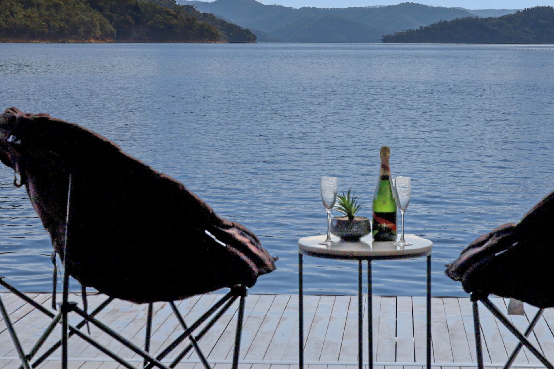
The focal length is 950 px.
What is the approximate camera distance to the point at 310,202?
1019 centimetres

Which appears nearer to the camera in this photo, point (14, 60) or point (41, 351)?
point (41, 351)

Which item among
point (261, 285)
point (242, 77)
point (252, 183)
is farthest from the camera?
point (242, 77)

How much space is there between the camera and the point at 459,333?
11.4 ft

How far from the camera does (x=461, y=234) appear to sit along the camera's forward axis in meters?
8.38

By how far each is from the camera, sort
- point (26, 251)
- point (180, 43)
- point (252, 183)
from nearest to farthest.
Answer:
point (26, 251) < point (252, 183) < point (180, 43)

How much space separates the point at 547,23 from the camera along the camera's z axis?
7245cm

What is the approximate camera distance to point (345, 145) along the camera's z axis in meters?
17.3

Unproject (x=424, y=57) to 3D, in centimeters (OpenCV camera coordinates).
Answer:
(1086, -937, 6943)

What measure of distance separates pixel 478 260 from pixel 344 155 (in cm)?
1304

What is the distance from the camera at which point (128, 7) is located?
217ft

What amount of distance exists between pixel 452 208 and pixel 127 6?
58.6 metres

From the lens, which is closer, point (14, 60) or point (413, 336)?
point (413, 336)

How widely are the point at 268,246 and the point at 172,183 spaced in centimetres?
524

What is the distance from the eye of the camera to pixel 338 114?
2428 cm

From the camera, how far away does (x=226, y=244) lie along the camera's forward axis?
2.60 meters

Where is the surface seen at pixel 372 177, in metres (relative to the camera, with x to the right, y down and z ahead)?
(1.29, -0.09, 12.81)

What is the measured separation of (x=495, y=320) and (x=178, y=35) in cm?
7149

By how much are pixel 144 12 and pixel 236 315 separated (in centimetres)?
6627

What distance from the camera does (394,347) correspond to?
11.0 feet

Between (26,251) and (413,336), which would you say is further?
(26,251)

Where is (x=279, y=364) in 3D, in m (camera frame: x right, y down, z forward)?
(0.01, 0.60, 3.20)

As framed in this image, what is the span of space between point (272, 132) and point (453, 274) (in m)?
17.4
